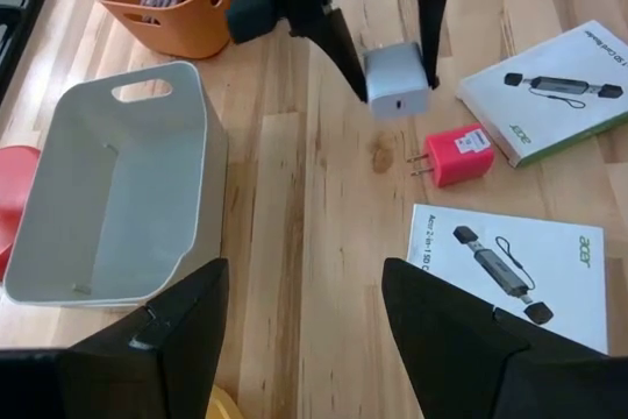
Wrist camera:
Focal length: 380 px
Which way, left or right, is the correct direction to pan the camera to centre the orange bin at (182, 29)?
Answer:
left
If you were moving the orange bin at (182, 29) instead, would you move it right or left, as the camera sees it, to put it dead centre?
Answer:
right
